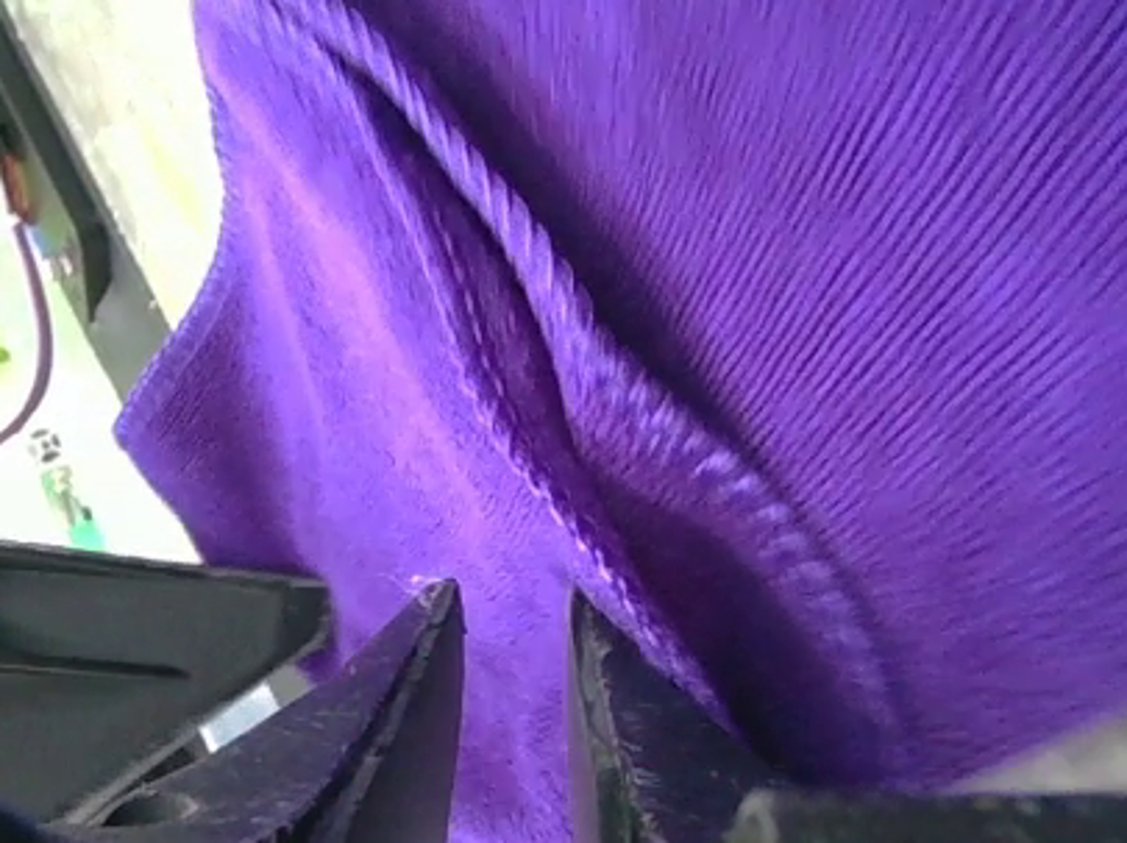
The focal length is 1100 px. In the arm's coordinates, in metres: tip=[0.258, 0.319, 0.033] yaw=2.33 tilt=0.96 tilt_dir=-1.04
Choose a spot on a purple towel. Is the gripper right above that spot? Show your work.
Purple towel: at (847, 243)
Where the gripper would land: (565, 581)
Gap right in the image ≈ 0.032 m
Gap up in the image ≈ 0.062 m
Image right, in the arm's axes = (cos(yaw), sin(yaw)) = (cos(2.33), sin(2.33)) = (-0.688, 0.725)
Image up, in the arm's axes = (-sin(yaw), cos(yaw)) = (-0.725, -0.688)
Move = gap right · image right + gap up · image up = 0.032 · (-0.688, 0.725) + 0.062 · (-0.725, -0.688) = (-0.067, -0.019) m
Goal = tip + move = (0.258, 0.319) + (-0.067, -0.019) = (0.191, 0.300) m
Length of the move = √((-0.067)² + (-0.019)²) = 0.070 m
Lined up (within 0.02 m)? 0.070 ≥ 0.02, so no
